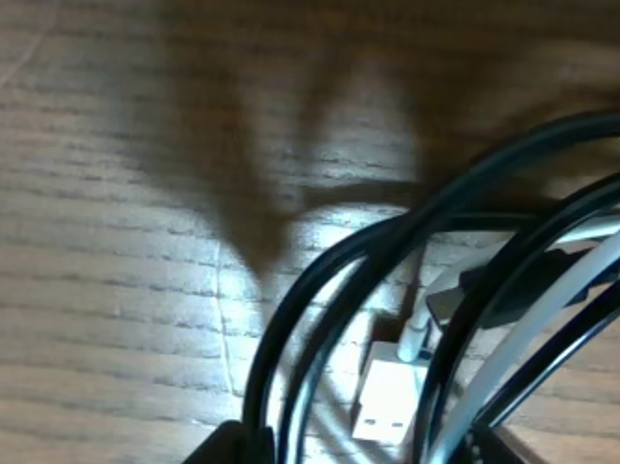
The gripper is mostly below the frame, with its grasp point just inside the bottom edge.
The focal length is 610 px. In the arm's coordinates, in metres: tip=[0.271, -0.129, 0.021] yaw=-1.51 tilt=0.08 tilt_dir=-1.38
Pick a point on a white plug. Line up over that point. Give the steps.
White plug: at (390, 383)
Going straight down, the gripper lands at: (341, 367)
Error right in the image ≈ 0.010 m
Error up in the image ≈ -0.009 m
Image right, in the arm's axes = (cos(yaw), sin(yaw)) = (cos(-1.51), sin(-1.51)) = (0.061, -0.998)
Image up, in the arm's axes = (-sin(yaw), cos(yaw)) = (0.998, 0.061)
Move = error right · image right + error up · image up = 0.010 · (0.061, -0.998) + (-0.009) · (0.998, 0.061) = (-0.008, -0.011) m
Goal = tip + move = (0.271, -0.129) + (-0.008, -0.011) = (0.263, -0.140) m
Length of the move = √((-0.008)² + (-0.011)²) = 0.014 m
Lined up already (within 0.02 m)? 0.014 < 0.02, so yes
